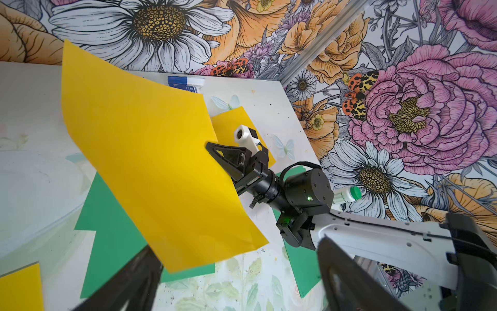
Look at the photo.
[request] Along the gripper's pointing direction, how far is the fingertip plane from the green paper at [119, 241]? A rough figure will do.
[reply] 14 cm
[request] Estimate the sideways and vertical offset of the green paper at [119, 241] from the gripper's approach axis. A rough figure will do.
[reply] 21 cm left, 17 cm down
